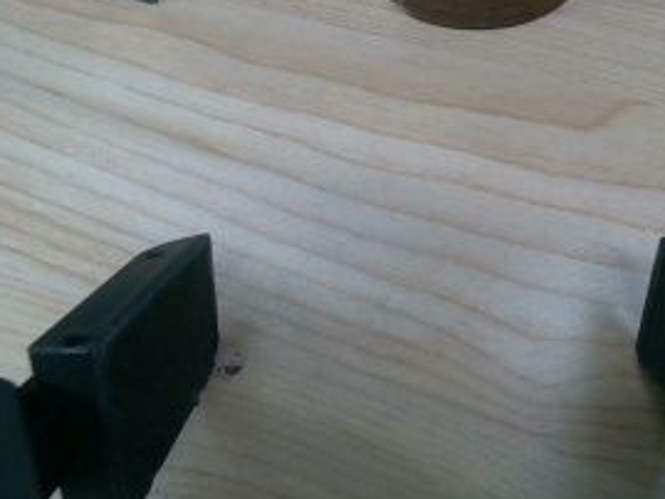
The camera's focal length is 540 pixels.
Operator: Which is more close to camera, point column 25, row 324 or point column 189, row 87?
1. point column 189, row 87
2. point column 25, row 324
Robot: 2. point column 25, row 324
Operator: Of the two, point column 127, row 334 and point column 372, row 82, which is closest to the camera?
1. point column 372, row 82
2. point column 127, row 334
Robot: 2. point column 127, row 334
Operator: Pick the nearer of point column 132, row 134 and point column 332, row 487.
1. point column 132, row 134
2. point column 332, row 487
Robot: 2. point column 332, row 487
